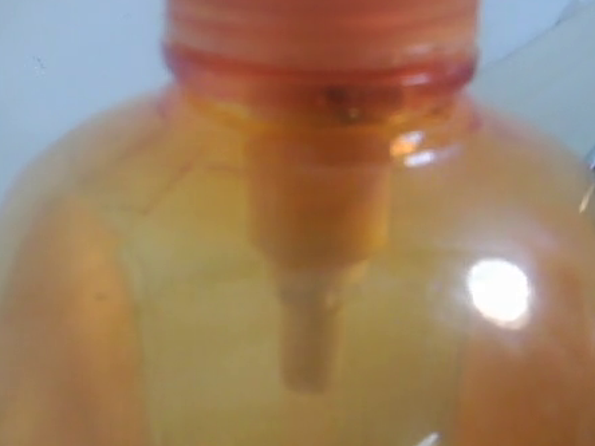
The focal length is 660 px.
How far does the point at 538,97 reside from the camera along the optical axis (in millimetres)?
393

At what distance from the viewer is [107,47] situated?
0.38 metres

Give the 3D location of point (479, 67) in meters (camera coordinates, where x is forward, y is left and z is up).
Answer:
(0.437, -0.121, 0.103)

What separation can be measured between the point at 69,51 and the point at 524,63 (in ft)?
0.92

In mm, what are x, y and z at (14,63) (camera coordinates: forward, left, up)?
(370, 158, 89)

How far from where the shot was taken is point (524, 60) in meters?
0.43

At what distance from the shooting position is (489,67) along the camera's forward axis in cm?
44.0

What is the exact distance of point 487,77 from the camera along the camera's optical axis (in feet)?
1.42

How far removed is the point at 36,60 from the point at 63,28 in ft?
0.08

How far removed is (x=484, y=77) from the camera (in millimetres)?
435

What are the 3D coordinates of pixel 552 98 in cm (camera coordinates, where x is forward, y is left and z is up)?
(38.5, -14.9, 7.3)

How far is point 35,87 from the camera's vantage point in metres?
0.38

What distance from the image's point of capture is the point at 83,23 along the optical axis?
1.201 ft

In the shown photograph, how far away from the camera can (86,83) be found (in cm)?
38.6
